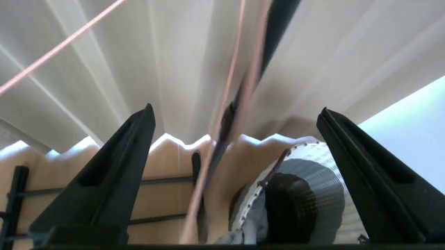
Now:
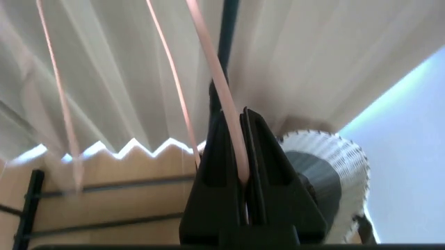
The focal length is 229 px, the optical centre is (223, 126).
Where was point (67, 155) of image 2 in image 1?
[52, 151]
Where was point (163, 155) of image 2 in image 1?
[157, 151]
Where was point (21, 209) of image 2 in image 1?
[3, 209]
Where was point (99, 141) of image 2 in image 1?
[88, 137]
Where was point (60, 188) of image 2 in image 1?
[45, 186]
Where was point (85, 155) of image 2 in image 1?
[72, 151]
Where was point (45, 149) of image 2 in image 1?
[27, 145]
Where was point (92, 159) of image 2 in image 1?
[81, 155]
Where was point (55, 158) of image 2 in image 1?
[40, 154]
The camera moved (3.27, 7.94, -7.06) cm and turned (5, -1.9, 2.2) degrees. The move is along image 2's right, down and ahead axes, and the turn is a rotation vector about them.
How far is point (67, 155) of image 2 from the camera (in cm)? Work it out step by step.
In image 1: (52, 151)
Lens distortion: small
Without the rotation = (52, 151) rotated by (-5, 1.9, -2.2) degrees = (63, 177)
Disparity in y = 177 − 155 = 22 px
Pixels from centre = 177 − 126 = 51 px
Depth = (focal length × move down − pixels from centre × move ahead) / disparity = (229 × 7.94 − 51 × (-7.06)) / 22 = (1818.26 − (-360.06)) / 22 = 2178.32 / 22 = 99.0 cm
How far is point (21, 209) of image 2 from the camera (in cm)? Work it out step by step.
In image 1: (3, 209)
Lens distortion: small
Without the rotation = (3, 209) rotated by (-5, 1.9, -2.2) degrees = (13, 238)
Disparity in y = 238 − 209 = 29 px
Pixels from centre = 238 − 126 = 112 px
Depth = (focal length × move down − pixels from centre × move ahead) / disparity = (229 × 7.94 − 112 × (-7.06)) / 29 = (1818.26 − (-790.72)) / 29 = 2608.98 / 29 = 90.0 cm
